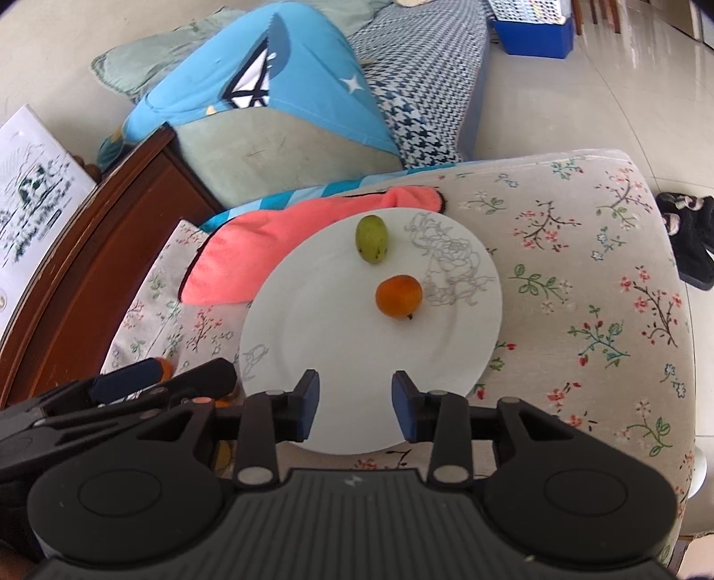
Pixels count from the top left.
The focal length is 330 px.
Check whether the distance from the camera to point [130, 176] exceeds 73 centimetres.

No.

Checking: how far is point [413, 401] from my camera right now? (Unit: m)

Approx. 0.099 metres.

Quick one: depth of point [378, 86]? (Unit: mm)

Approx. 364 millimetres.

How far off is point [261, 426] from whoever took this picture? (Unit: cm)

Approx. 7.5 centimetres.

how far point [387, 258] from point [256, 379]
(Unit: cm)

Approx. 14.3 centimetres.

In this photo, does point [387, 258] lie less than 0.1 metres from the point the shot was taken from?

No.

